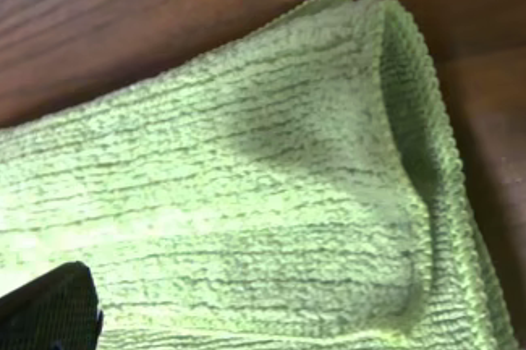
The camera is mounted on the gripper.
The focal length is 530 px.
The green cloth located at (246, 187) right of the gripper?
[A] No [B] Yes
[A] No
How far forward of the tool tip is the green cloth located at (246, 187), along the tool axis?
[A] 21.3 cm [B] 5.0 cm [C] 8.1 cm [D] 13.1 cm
[B] 5.0 cm
